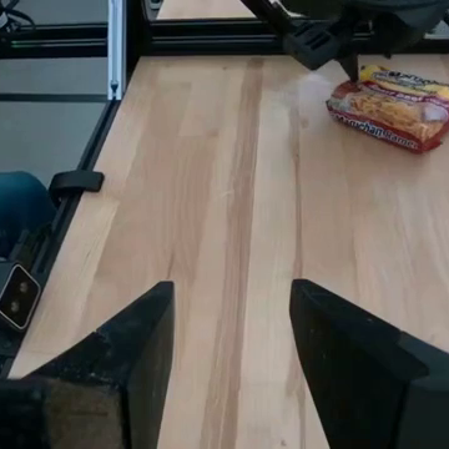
> Shift the hand to face the orange-yellow Maruchan packet: how much over and up or down? (in centimeters)
right by 20.5 and up by 2.6
> Given the gripper's current pointing direction, how far ahead of the fingertips is the orange-yellow Maruchan packet? (in centimeters) Digits only.
34.2
